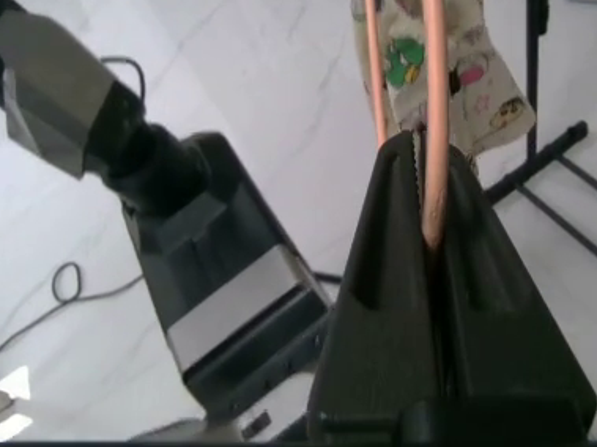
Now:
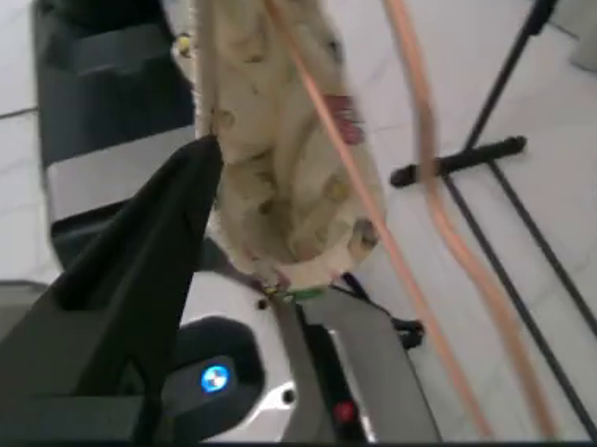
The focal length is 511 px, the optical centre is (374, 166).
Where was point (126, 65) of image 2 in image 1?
[196, 233]
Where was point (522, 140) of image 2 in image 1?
[582, 126]
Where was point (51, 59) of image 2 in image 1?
[144, 248]
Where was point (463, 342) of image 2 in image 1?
[595, 340]
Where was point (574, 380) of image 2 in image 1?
out of view
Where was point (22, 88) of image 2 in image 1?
hidden
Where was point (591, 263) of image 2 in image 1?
out of view
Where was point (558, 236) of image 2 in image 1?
out of view
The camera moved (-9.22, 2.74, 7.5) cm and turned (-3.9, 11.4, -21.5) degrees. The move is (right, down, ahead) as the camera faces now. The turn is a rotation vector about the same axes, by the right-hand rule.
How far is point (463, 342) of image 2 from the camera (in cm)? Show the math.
Match in image 1: (595, 340)
Lens distortion: small
Without the rotation = (595, 340) rotated by (3.9, -11.4, 21.5) degrees = (416, 341)
Shift in x = 416 - 463 = -47 px
Pixels from centre = 416 - 374 = 42 px
Depth = (focal length · move right - pixels from centre · move ahead) / shift = (511 · (-9.22) - 42 · 7.5) / (-47) = (-4711.42 - 315) / (-47) = -5026.42 / (-47) = 106.9 cm
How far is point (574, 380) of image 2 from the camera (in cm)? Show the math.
Match in image 1: out of view, so can't triangulate
Depth by eye ≈ 106.4 cm
